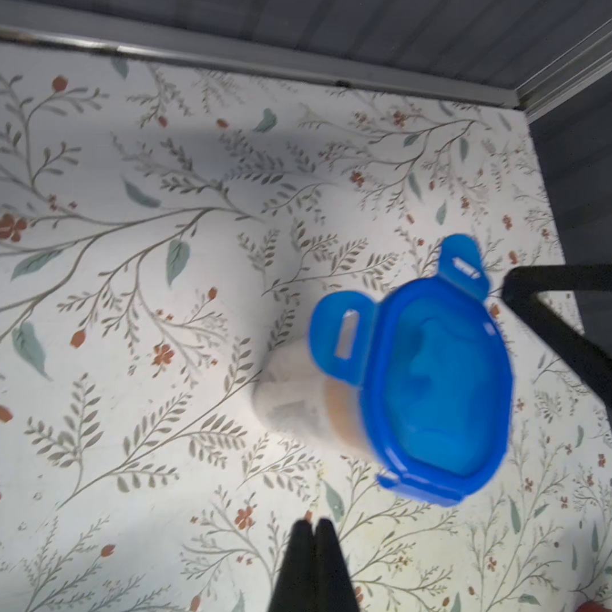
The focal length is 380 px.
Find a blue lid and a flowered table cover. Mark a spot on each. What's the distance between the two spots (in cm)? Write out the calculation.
Blue lid: pixel (426, 362), depth ≈ 15.5 cm
Flowered table cover: pixel (57, 232), depth ≈ 22.6 cm
Difference across the image ≈ 20.6 cm
Depth difference = 22.6 - 15.5 = 7.1 cm
Total distance = √(difference across the image² + depth difference²) = √(20.6² + 7.1²) = 21.8 cm
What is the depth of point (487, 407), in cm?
16.2
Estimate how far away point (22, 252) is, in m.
0.22
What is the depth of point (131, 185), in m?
0.25
